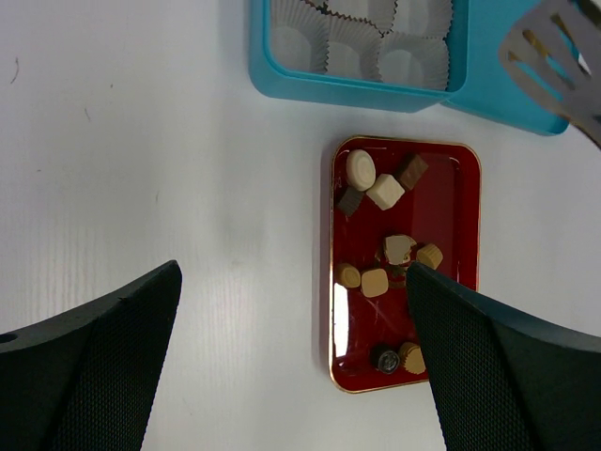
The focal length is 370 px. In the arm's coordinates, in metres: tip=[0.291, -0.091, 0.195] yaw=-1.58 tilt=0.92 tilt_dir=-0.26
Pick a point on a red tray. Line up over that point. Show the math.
Red tray: at (439, 213)
Spot straight below the gripper: (232, 248)
Error right in the image ≈ 0.212 m
Error up in the image ≈ 0.032 m
Image right, in the arm's axes = (cos(yaw), sin(yaw)) = (cos(-1.58), sin(-1.58)) = (-0.009, -1.000)
Image up, in the arm's axes = (-sin(yaw), cos(yaw)) = (1.000, -0.009)
Move = error right × image right + error up × image up = 0.212 × (-0.009, -1.000) + 0.032 × (1.000, -0.009) = (0.030, -0.212) m
Target = tip + move = (0.291, -0.091) + (0.030, -0.212) = (0.321, -0.303) m
Distance to move = √(0.030² + (-0.212)²) = 0.214 m
Lined up already (within 0.02 m)? 0.214 ≥ 0.02, so no
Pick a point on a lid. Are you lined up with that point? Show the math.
Lid: at (489, 94)
Spot straight below the gripper: (232, 248)
Error right in the image ≈ 0.276 m
Error up in the image ≈ 0.162 m
Image right, in the arm's axes = (cos(yaw), sin(yaw)) = (cos(-1.58), sin(-1.58)) = (-0.009, -1.000)
Image up, in the arm's axes = (-sin(yaw), cos(yaw)) = (1.000, -0.009)
Move = error right × image right + error up × image up = 0.276 × (-0.009, -1.000) + 0.162 × (1.000, -0.009) = (0.160, -0.277) m
Target = tip + move = (0.291, -0.091) + (0.160, -0.277) = (0.451, -0.368) m
Distance to move = √(0.160² + (-0.277)²) = 0.320 m
Lined up (within 0.02 m)? 0.320 ≥ 0.02, so no
